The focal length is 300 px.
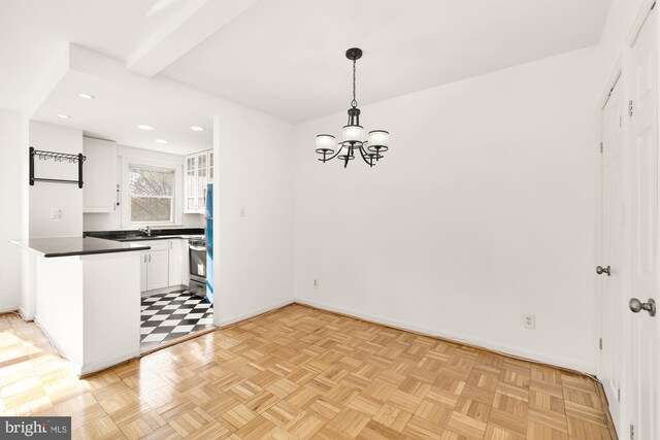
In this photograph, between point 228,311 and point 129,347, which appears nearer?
point 129,347

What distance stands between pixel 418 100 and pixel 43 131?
14.0ft

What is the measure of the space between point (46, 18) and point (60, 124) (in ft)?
6.79

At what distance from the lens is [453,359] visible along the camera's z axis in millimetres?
2645

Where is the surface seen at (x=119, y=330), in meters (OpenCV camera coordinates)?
(-1.73, 0.90, 2.49)

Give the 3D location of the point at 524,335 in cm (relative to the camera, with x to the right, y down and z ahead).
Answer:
(169, 100, 264)

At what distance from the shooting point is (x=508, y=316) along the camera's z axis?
8.89 feet

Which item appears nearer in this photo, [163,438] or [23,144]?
[163,438]

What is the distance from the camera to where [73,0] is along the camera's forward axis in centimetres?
186

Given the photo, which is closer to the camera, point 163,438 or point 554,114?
point 163,438

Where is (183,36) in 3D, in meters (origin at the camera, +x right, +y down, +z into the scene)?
(-1.00, -1.25, 2.07)

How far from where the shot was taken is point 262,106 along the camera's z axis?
3684 mm

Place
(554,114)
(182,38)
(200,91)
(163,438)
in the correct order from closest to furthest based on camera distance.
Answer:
1. (163,438)
2. (182,38)
3. (554,114)
4. (200,91)

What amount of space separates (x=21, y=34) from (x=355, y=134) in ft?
8.27

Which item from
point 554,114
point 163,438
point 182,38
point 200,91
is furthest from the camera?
point 200,91

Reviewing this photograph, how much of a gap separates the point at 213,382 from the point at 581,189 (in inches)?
126

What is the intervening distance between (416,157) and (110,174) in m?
4.37

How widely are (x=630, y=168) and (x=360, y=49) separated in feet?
6.19

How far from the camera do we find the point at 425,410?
1.96m

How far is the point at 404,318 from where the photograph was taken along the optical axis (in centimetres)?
332

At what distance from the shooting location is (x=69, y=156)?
3.69 metres

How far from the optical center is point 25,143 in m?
3.54

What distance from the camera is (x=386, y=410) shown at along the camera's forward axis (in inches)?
77.4
